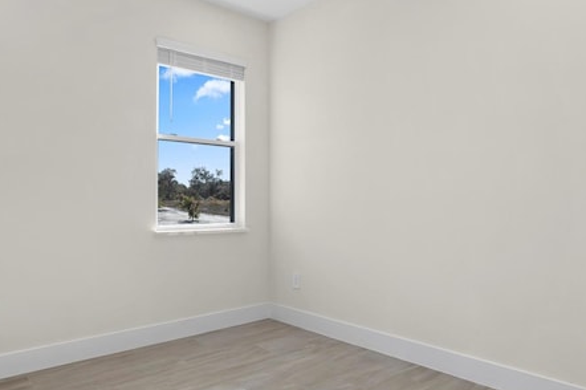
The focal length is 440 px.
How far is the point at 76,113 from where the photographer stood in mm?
2728

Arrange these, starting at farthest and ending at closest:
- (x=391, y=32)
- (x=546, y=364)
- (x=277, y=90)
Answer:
(x=277, y=90) > (x=391, y=32) > (x=546, y=364)

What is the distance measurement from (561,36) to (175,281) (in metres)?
2.76

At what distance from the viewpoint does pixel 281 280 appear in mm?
3829

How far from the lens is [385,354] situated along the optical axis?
9.91 ft

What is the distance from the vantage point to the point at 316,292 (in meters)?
3.54

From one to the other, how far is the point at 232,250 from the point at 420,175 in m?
1.60

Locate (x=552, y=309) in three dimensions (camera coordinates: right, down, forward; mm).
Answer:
(1302, 589, 2386)

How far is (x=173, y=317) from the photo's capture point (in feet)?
10.5

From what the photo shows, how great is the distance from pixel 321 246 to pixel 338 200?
40cm

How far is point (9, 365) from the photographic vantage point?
237 cm

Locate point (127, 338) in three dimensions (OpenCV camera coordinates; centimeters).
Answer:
(-115, 100, 291)

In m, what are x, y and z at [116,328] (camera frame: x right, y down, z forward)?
(-1.22, 0.92, 2.88)

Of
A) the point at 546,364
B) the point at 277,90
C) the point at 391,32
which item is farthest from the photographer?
the point at 277,90

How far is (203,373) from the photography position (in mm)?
2563

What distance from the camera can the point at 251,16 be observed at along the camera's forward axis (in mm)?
3807

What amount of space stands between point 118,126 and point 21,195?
0.79 meters

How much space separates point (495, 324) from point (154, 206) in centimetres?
229

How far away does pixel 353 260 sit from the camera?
10.8 ft

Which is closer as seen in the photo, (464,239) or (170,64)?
(464,239)

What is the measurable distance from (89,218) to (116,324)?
0.76 m

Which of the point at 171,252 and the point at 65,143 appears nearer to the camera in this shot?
the point at 65,143

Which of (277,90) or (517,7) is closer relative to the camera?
(517,7)
